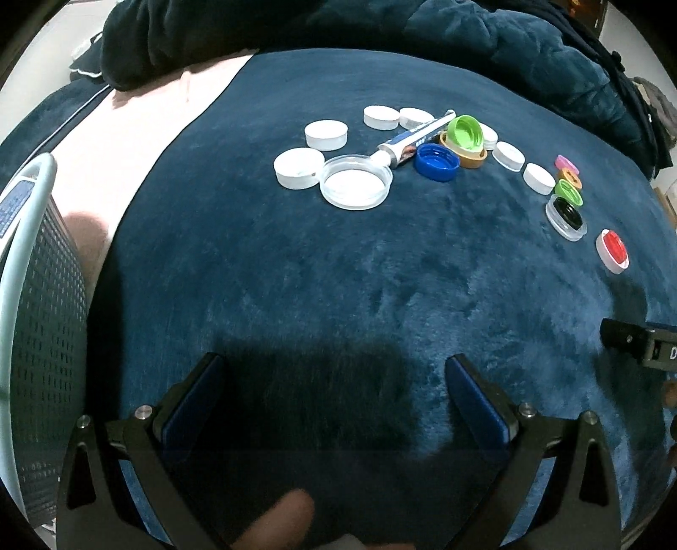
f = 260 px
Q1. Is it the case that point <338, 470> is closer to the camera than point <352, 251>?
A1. Yes.

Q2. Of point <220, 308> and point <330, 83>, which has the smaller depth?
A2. Point <220, 308>.

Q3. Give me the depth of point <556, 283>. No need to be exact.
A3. 118 mm.

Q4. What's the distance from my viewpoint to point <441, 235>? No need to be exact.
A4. 131 mm.

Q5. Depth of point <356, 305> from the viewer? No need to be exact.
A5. 112 mm.

